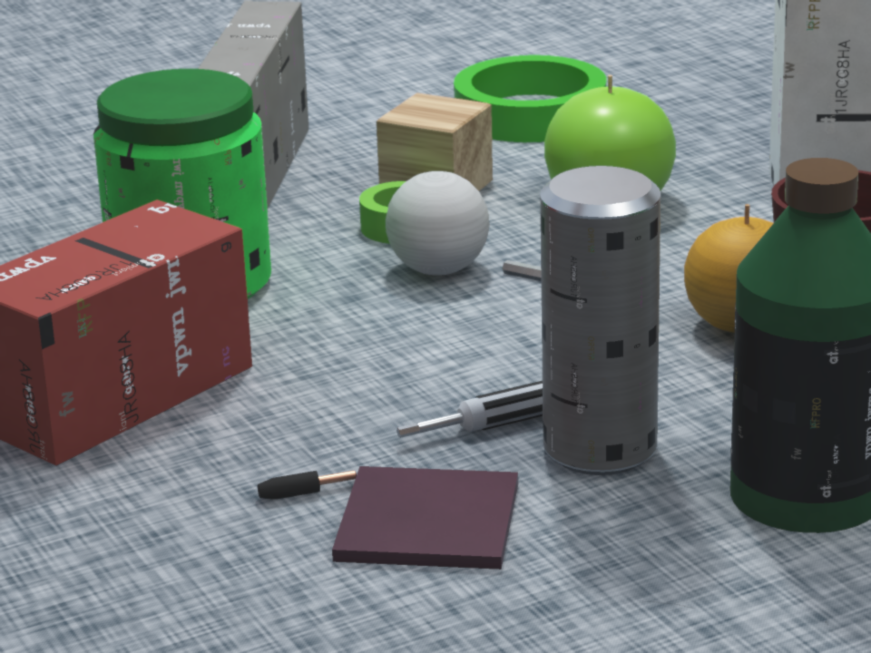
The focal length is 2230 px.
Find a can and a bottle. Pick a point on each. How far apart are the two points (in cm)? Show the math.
Can: at (600, 318), depth ≈ 98.0 cm
Bottle: at (805, 360), depth ≈ 93.2 cm
Gap in the image plane ≈ 8.4 cm
Depth gap = 98.0 − 93.2 = 4.8 cm
Straight-line distance = √(gap in the image plane² + depth gap²) = √(8.4² + 4.8²) = 9.7 cm
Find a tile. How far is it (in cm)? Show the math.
Position in the image: (427, 518)
Edge pixels: (344, 513), (509, 520)
Span in pixels = √((509 − 344)² + (520 − 513)²) = 165 px
Physical span ≈ 7.4 cm
Depth = focal length × physical span ÷ span in pixels = 2230 × 7.4 ÷ 165 = 100.0 cm
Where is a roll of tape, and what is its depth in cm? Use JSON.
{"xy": [525, 82], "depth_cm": 147.3}
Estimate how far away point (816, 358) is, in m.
0.931
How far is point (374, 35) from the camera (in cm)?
159.9
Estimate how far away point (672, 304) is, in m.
1.180
